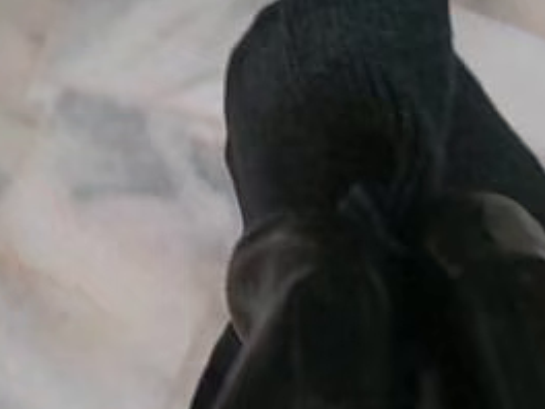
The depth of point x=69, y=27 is 0.97 meters.
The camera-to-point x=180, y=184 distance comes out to 0.85 meters.
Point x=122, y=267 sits 0.82 meters from the camera.
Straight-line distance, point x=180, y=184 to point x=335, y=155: 0.76 meters.
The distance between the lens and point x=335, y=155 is 0.09 meters.
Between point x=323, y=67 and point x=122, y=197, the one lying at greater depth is point x=122, y=197.
